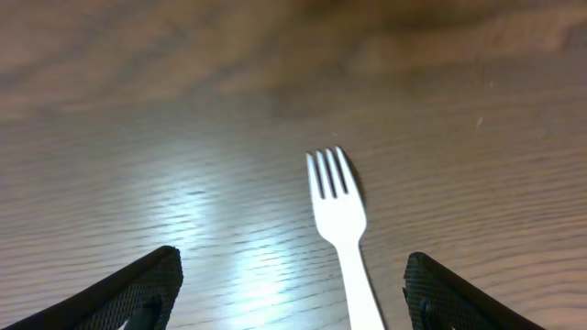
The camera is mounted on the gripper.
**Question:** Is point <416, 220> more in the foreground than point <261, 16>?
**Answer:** No

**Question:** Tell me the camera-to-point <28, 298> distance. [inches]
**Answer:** 7.3 inches

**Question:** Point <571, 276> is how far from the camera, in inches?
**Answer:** 7.1 inches

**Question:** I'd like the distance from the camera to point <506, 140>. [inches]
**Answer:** 6.0 inches

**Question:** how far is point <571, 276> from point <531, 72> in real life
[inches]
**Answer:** 5.2 inches

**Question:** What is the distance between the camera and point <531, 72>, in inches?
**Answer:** 5.6 inches

